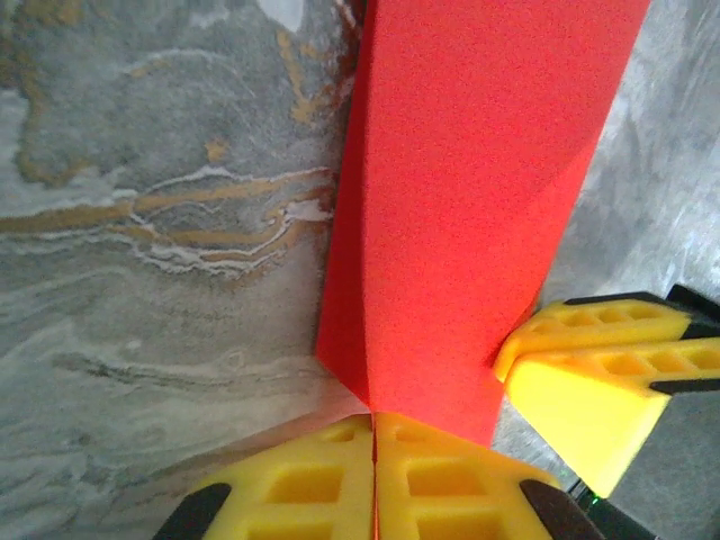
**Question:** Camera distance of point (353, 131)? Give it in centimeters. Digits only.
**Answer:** 7.1

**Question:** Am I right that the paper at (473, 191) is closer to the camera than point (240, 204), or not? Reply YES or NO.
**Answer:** NO

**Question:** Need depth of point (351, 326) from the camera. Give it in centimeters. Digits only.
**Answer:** 8.4

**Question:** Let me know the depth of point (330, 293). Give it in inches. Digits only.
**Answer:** 3.2

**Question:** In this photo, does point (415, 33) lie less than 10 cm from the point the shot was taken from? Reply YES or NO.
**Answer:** YES

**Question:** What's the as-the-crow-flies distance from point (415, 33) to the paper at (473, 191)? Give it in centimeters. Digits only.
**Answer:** 3.8

